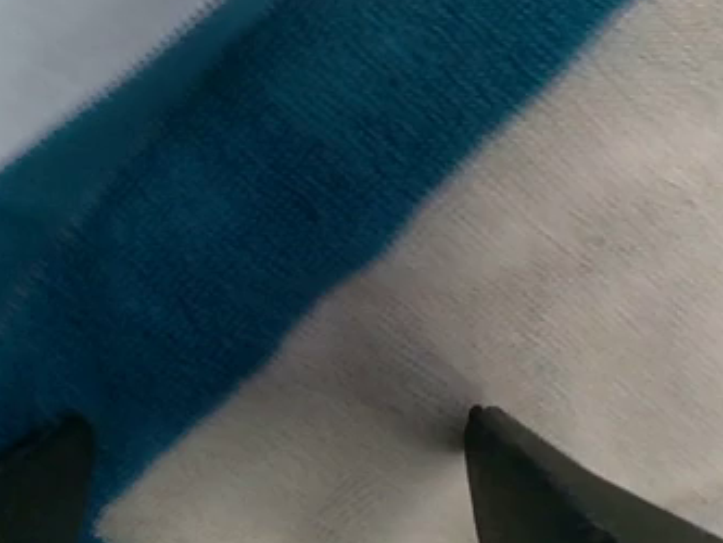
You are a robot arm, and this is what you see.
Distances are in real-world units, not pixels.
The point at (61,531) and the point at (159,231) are 6cm apart.
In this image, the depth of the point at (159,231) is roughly 13cm.
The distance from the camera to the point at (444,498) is 17cm.
